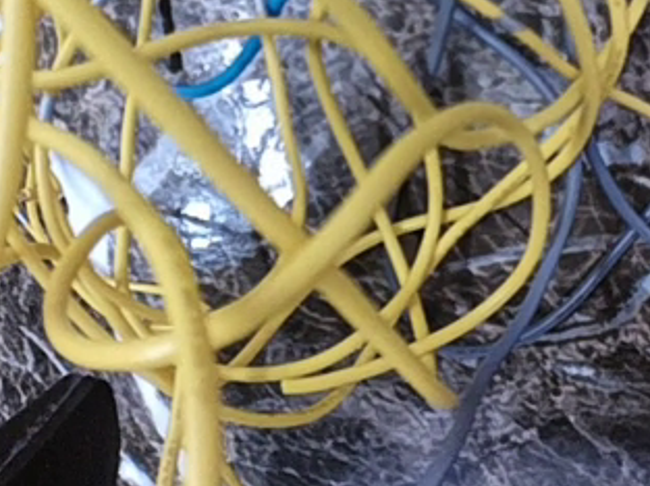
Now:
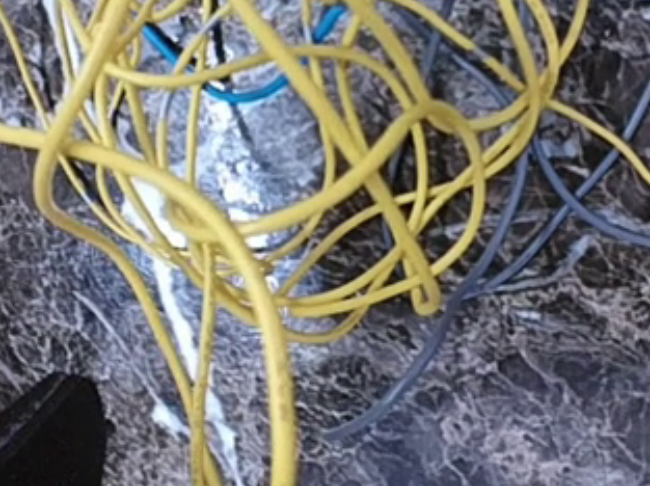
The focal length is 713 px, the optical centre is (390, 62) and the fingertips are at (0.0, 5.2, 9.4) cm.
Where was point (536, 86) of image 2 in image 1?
[594, 70]
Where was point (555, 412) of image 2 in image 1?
out of view
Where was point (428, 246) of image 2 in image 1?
[446, 284]
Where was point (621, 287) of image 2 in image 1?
out of view
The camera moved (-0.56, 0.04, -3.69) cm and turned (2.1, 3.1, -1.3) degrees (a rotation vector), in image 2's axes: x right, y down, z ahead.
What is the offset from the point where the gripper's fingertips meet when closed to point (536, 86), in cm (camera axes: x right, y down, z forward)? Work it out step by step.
Same point in image 1: (594, 70)
Lens distortion: small
With the camera's turn undone = (594, 70) rotated by (-2.1, -3.1, 1.3) degrees = (553, 100)
Shift in x = 553 - 536 = 17 px
Pixels from centre = 553 - 390 = 163 px
Depth = (focal length * move right - pixels from centre * move ahead) / shift = (713 * (-0.56) - 163 * (-3.69)) / 17 = (-399.28 - (-601.47)) / 17 = 202.19 / 17 = 11.9 cm
Right of the camera = (x - centre x) * depth / focal length = (536 - 390) * 11.9 / 713 = 2.4 cm
Down from the camera = (y - centre y) * depth / focal length = (86 - 62) * 11.9 / 713 = 0.4 cm
From the fingertips = (right, down, depth) - fingertips = (2.4, 0.4, 11.9) - (0.0, 5.2, 9.4) = (2.4, -4.8, 2.5) cm
Is that point where the fingertips would close? no
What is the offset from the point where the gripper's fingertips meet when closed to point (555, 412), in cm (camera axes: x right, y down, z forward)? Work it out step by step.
Same point in image 1: out of view, so can't triangulate
Estimated depth ~ 13.5 cm
Right of the camera ~ 3.5 cm
Down from the camera ~ 7.4 cm
From the fingertips = (right, down, depth) - fingertips = (3.5, 7.4, 13.5) - (0.0, 5.2, 9.4) = (3.5, 2.2, 4.1) cm
Is that point where the fingertips would close? no
